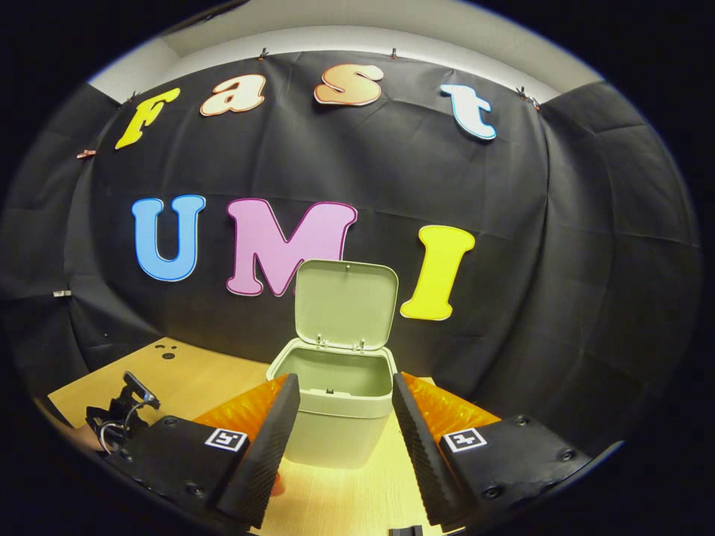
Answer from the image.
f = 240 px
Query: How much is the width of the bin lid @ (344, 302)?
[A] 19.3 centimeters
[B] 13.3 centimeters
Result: A
